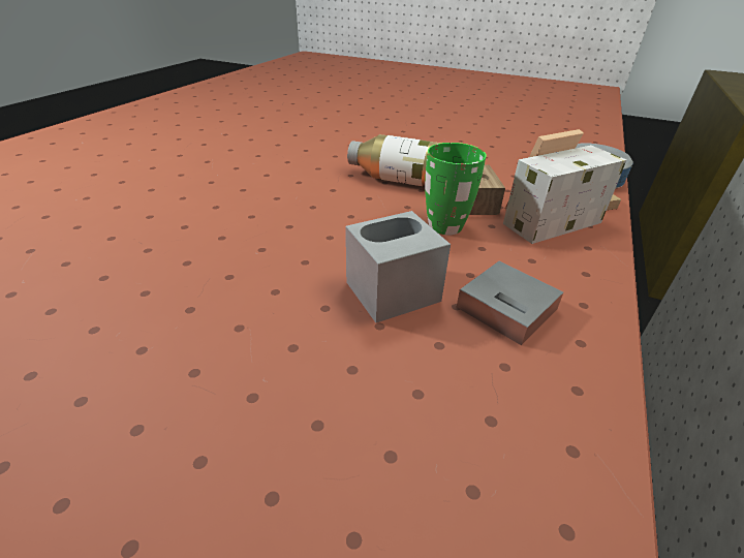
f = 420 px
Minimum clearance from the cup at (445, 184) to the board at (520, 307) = 74mm
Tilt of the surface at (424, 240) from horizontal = 0°
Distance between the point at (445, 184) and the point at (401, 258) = 132mm
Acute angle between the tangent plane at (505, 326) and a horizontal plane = 90°
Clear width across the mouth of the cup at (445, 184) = 55mm
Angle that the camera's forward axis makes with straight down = 52°
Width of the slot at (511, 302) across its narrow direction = 9mm
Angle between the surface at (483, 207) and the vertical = 0°
